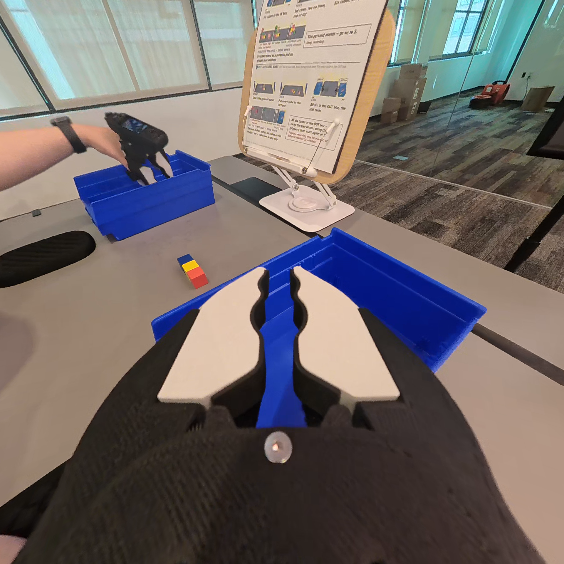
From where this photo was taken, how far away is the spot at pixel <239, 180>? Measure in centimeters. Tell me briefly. Depth: 79 cm.
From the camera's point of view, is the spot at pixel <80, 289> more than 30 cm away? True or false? true
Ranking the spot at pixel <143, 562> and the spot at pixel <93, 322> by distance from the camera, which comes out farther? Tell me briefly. The spot at pixel <93, 322>, it's more distant.
